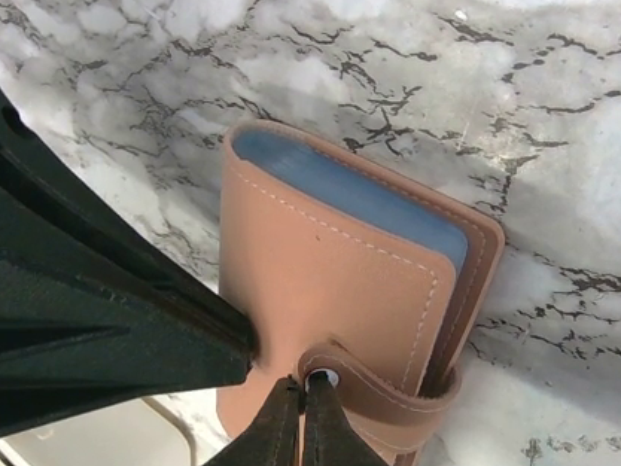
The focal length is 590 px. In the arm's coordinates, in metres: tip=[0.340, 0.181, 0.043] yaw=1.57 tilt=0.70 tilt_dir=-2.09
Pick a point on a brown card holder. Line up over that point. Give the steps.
Brown card holder: at (340, 295)
Going straight down, the gripper lands at: (380, 332)
Error right in the image ≈ 0.006 m (measured parallel to the ground, though from here the point appears left of the landing spot)
Error up in the image ≈ 0.028 m
Image right, in the arm's axes = (cos(yaw), sin(yaw)) = (cos(1.57), sin(1.57)) = (0.001, 1.000)
Image up, in the arm's axes = (-sin(yaw), cos(yaw)) = (-1.000, 0.001)
Move = error right × image right + error up × image up = 0.006 × (0.001, 1.000) + 0.028 × (-1.000, 0.001) = (-0.028, 0.006) m
New position = tip + move = (0.340, 0.181) + (-0.028, 0.006) = (0.312, 0.187) m
Distance to move = √((-0.028)² + 0.006²) = 0.029 m
Already lined up (within 0.02 m)? 0.029 ≥ 0.02, so no
